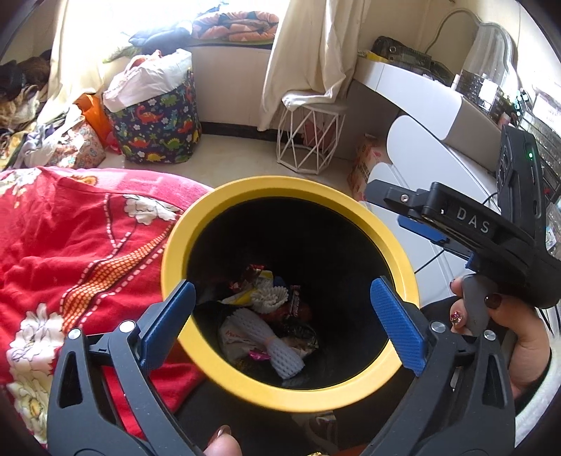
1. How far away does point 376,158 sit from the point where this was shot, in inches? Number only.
36.7
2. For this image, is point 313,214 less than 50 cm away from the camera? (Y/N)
Y
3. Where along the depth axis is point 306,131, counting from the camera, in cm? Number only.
133.3
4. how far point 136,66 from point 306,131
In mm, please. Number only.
1124
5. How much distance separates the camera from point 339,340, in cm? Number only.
29.7
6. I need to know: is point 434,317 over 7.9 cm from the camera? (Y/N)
Y
